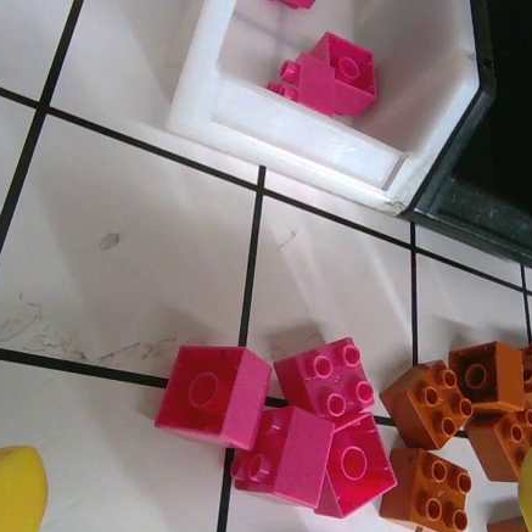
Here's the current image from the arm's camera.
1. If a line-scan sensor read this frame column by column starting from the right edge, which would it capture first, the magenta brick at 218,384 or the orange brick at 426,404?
The orange brick
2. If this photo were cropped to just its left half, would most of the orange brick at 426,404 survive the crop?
No
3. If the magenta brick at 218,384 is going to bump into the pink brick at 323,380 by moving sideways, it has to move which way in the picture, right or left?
Right
